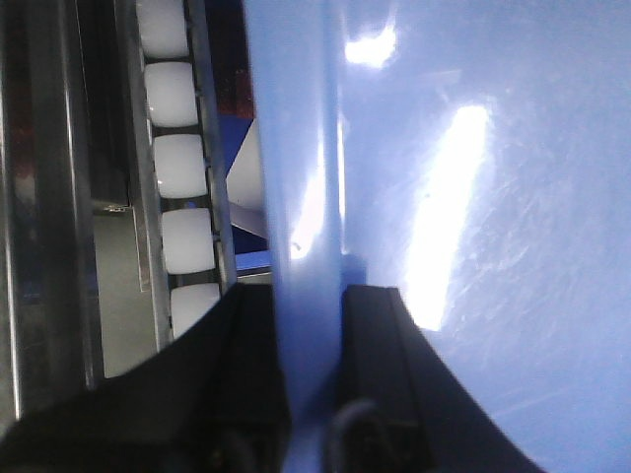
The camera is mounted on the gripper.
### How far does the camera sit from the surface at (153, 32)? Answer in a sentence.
It's roughly 0.237 metres from the lens.

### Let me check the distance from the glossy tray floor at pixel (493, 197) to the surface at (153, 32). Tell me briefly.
0.178 metres

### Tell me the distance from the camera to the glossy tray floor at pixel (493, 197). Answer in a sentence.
Its depth is about 0.143 metres.

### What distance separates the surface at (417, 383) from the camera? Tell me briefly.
0.079 metres from the camera.

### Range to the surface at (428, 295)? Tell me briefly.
Looks like 0.145 metres.

